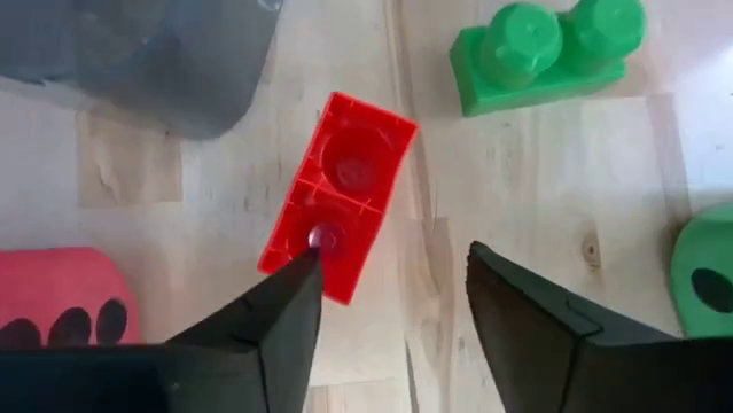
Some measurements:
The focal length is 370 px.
### What's the camera depth reading for the point at [356, 121] (millimetres)? Roughly is fine. Answer in a sentence.
The image puts the point at [356, 121] at a depth of 124 mm.

### Please compute the straight-line distance between the point at [356, 121] and the point at [414, 264]. I need it in millimetres. Roughly is fine. Answer in a sentence.
The direct distance between the point at [356, 121] and the point at [414, 264] works out to 66 mm.

### Compute the depth of the point at [632, 251] in camera coordinates. I need it in millimetres. Roughly is fine. Answer in a sentence.
The image puts the point at [632, 251] at a depth of 160 mm.

### Estimate how far from the lens the point at [439, 233] is. I need it in millimetres. Roughly is fine. Answer in a sentence.
The distance from the camera to the point at [439, 233] is 157 mm.

### Estimate the real-world distance between the point at [194, 285] and the point at [724, 170]. I need it in millimetres. Roughly is fine. Answer in a sentence.
The point at [194, 285] and the point at [724, 170] are 234 mm apart.

### The point at [724, 170] — depth (millimetres)? Roughly is fine. Answer in a sentence.
In this image, the depth of the point at [724, 170] is roughly 163 mm.

### From where this photo was taken, how far away is the point at [414, 264] (millimetres)? Roughly is fine. Answer in a sentence.
The point at [414, 264] lies at roughly 156 mm from the camera.

